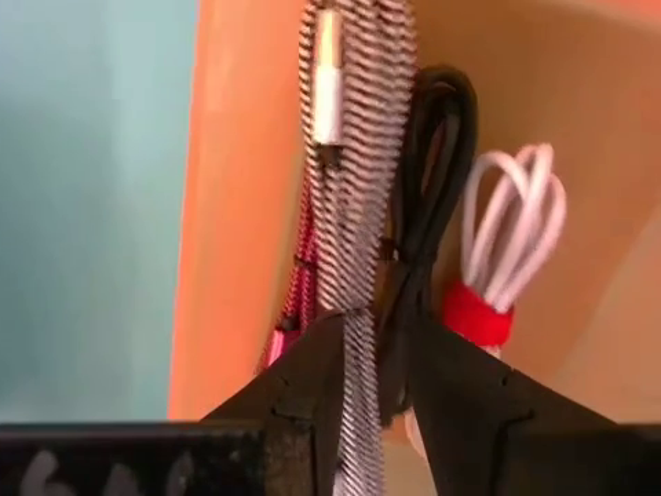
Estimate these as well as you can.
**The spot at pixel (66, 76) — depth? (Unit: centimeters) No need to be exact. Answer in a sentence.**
The distance between the lens and the spot at pixel (66, 76) is 15 centimeters.

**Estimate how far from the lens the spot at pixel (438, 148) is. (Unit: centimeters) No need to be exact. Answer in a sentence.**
The distance between the lens and the spot at pixel (438, 148) is 12 centimeters.

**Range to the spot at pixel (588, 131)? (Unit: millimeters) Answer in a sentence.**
Relative to the camera, the spot at pixel (588, 131) sits at a depth of 133 millimeters.

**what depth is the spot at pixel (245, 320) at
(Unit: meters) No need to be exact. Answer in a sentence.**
From the viewpoint of this photo, the spot at pixel (245, 320) is 0.17 meters away.

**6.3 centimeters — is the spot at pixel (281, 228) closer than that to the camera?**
No

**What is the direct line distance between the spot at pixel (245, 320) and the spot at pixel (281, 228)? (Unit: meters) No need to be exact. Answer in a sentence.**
Measured in 3D, the distance from the spot at pixel (245, 320) to the spot at pixel (281, 228) is 0.04 meters.

